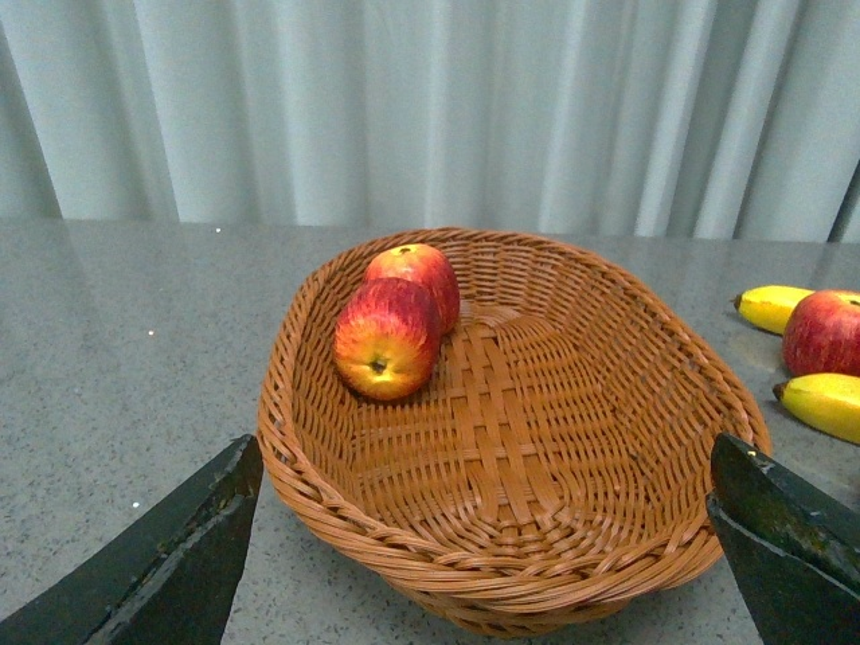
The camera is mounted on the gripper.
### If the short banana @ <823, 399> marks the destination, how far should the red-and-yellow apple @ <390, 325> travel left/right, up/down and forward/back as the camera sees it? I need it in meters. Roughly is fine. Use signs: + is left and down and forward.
-0.27, 0.05, 0.03

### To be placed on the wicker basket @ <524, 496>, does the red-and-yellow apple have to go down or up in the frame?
down

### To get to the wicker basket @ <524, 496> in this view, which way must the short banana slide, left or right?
left

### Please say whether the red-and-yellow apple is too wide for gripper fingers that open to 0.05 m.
yes

